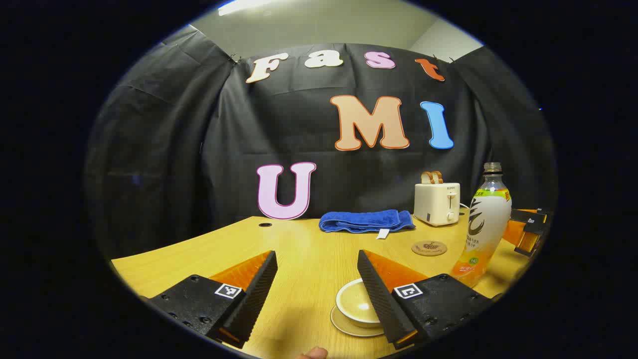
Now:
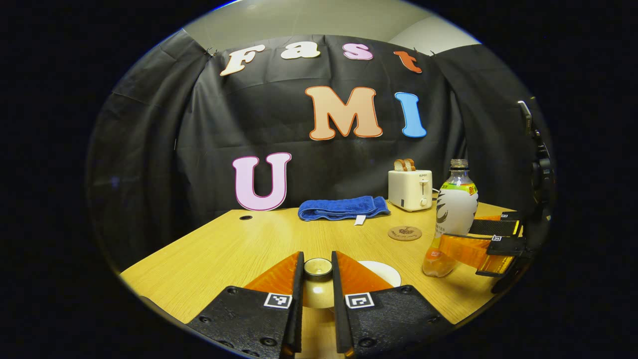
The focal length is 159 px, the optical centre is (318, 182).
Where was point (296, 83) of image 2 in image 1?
[321, 92]
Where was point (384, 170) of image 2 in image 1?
[410, 183]
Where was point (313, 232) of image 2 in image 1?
[332, 243]
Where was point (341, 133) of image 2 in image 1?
[367, 144]
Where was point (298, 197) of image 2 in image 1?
[322, 208]
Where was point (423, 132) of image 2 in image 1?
[451, 144]
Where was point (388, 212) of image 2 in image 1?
[412, 227]
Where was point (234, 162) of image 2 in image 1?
[258, 170]
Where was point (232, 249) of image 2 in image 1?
[244, 254]
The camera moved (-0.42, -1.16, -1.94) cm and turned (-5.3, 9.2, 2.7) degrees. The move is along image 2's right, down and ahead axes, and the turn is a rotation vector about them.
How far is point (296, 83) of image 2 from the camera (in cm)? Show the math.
Match in image 1: (321, 92)
Lens distortion: too large to triangulate
Estimated depth ≈ 68.5 cm
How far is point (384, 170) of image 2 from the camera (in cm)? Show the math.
Match in image 1: (410, 183)
Lens distortion: too large to triangulate
Estimated depth ≈ 75.3 cm
